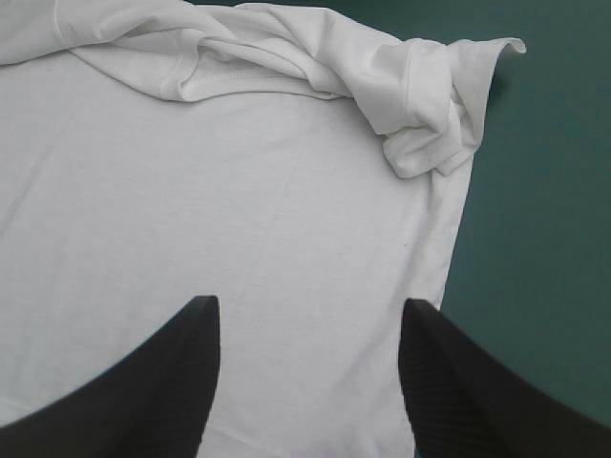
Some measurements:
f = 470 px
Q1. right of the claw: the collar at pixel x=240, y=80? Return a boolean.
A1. False

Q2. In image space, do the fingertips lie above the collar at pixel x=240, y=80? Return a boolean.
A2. False

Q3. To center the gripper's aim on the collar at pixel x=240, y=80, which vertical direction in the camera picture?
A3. Up

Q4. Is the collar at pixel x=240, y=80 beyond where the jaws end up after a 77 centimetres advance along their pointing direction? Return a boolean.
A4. False

